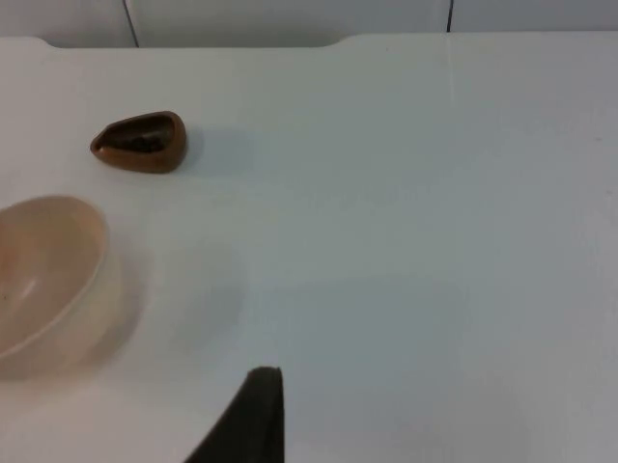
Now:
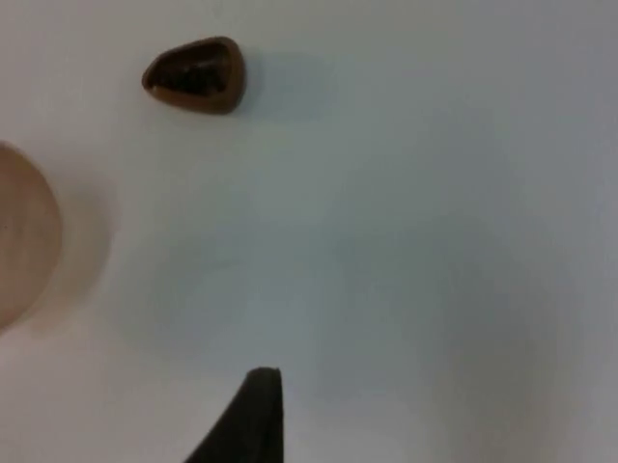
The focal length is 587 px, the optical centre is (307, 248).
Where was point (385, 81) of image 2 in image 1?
[311, 145]
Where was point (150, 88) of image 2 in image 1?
[97, 150]
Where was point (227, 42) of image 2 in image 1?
[171, 115]
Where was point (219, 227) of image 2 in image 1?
[158, 259]
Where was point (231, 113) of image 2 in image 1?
[172, 171]
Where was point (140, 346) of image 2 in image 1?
[70, 367]
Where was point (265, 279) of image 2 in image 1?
[202, 299]
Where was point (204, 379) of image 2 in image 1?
[137, 392]
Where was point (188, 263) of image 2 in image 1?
[126, 291]
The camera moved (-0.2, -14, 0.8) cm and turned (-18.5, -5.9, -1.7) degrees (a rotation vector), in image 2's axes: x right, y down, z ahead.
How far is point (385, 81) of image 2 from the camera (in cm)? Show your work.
In image 1: (311, 145)
Lens distortion: small
With the camera's turn undone = (311, 145) rotated by (18.5, 5.9, 1.7) degrees = (383, -71)
Parallax in y = -71 - 81 = -152 px
Pixels from centre = -71 - 248 = -319 px
Depth = (focal length * move down - pixels from centre * move ahead) / parallax = (587 * (-14) - (-319) * 0.8) / (-152) = (-8218 - (-255.2)) / (-152) = -7962.8 / (-152) = 52.4 cm
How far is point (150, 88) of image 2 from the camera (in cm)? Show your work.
In image 1: (97, 150)
Lens distortion: small
With the camera's turn undone = (97, 150) rotated by (18.5, 5.9, 1.7) degrees = (150, -63)
Parallax in y = -63 - 88 = -151 px
Pixels from centre = -63 - 248 = -311 px
Depth = (focal length * move down - pixels from centre * move ahead) / parallax = (587 * (-14) - (-311) * 0.8) / (-151) = (-8218 - (-248.8)) / (-151) = -7969.2 / (-151) = 52.8 cm
